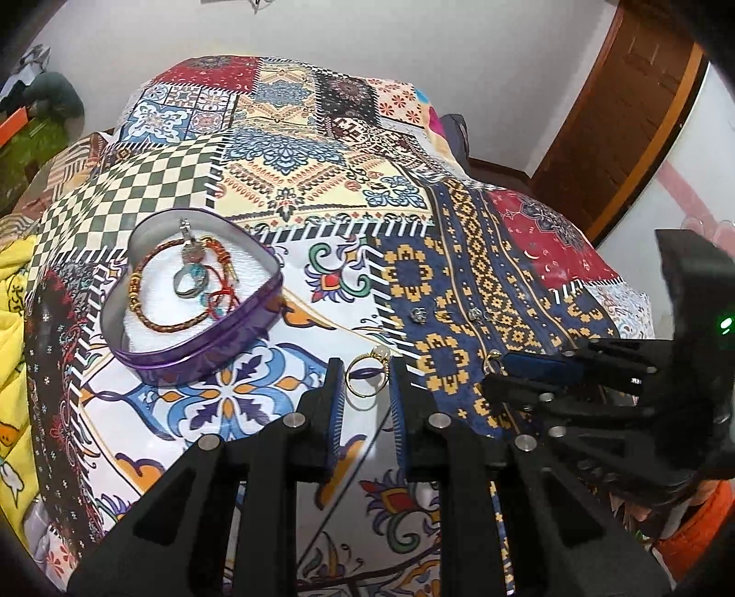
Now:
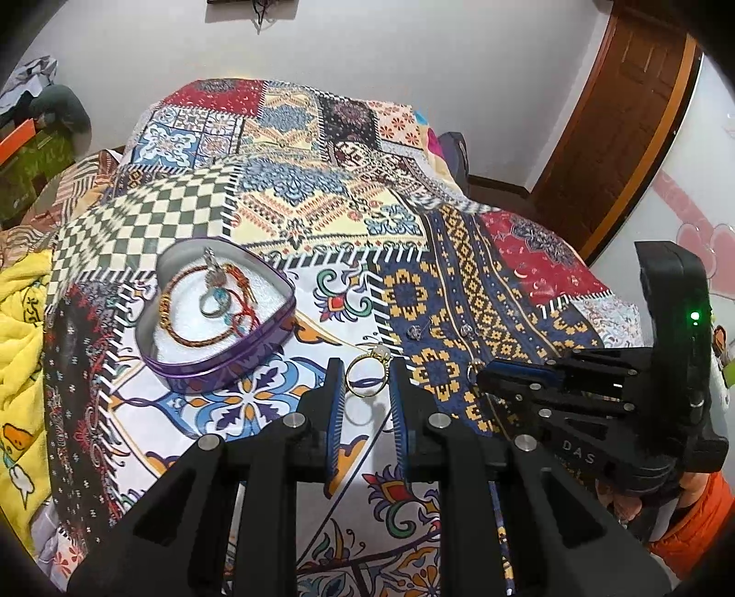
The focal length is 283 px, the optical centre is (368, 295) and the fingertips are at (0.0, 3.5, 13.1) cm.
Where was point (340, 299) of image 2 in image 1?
[334, 277]
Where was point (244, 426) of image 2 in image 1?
[222, 425]
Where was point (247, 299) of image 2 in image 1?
[228, 276]
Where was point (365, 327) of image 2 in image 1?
[363, 309]
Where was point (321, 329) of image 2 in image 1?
[312, 311]
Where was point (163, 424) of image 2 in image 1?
[133, 421]
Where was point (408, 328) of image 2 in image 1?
[411, 310]
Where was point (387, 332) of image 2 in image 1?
[388, 314]
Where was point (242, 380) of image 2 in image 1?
[220, 371]
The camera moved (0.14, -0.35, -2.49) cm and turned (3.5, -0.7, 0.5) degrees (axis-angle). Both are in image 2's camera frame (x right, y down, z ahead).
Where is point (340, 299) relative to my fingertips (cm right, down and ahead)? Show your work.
In image 1: (334, 277)
Lens distortion: small
With the camera's turn undone = (334, 277) rotated by (-3.5, 0.7, -0.5) degrees = (337, 295)
Parallax in y = 295 − 299 = -4 px, too small to triangulate
Depth ≈ 21.4 cm
Right of the camera = (x − centre x) × depth / focal length = (340 − 368) × 21.4 / 283 = -2.1 cm
Down from the camera = (y − centre y) × depth / focal length = (299 − 295) × 21.4 / 283 = 0.3 cm
From the fingertips = (right, down, depth) − fingertips = (-2.1, 0.3, 21.4) − (0.0, 3.5, 13.1) = (-2.1, -3.2, 8.3) cm
Between the fingers? no
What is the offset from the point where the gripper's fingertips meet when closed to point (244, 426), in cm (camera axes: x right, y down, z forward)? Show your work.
In image 1: (222, 425)
Lens distortion: too large to triangulate
Depth ≈ 12.9 cm
Right of the camera ≈ -6.6 cm
Down from the camera ≈ 7.0 cm
From the fingertips = (right, down, depth) − fingertips = (-6.6, 7.0, 12.9) − (0.0, 3.5, 13.1) = (-6.6, 3.5, -0.2) cm
Between the fingers? no
